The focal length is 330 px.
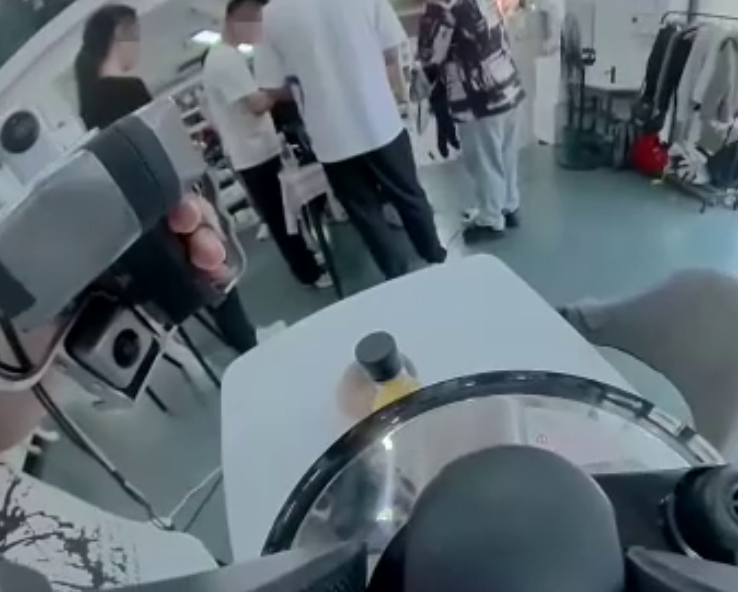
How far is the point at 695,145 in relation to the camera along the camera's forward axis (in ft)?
7.42

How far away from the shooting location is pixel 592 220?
7.797ft

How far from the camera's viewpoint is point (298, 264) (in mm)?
2606

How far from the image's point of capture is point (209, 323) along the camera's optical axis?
91.76 inches

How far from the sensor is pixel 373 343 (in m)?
0.30

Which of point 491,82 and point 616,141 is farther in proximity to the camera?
point 616,141

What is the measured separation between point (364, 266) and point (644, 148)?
3.25 m

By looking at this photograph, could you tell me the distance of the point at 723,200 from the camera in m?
2.04

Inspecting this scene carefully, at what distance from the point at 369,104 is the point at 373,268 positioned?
1255mm

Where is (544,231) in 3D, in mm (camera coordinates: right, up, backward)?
(1320, 573, -2419)

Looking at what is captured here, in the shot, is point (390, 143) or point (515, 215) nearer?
point (390, 143)

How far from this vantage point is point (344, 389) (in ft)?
1.70

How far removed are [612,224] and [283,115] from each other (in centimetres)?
250.8

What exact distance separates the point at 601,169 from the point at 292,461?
408.5 cm

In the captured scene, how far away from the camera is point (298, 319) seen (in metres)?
2.43

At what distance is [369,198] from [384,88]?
548 mm

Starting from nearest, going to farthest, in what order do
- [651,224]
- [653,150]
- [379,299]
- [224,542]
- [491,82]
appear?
[379,299] < [224,542] < [491,82] < [651,224] < [653,150]

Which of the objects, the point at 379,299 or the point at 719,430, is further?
the point at 379,299

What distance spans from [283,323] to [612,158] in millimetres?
3801

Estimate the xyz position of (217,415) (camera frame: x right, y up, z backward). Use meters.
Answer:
(-0.945, -0.659, -1.982)

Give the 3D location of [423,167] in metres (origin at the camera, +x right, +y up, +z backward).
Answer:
(0.594, 1.579, -4.138)

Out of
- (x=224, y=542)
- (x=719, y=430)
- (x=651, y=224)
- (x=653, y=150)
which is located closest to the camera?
(x=719, y=430)

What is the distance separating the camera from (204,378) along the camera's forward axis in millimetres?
2309
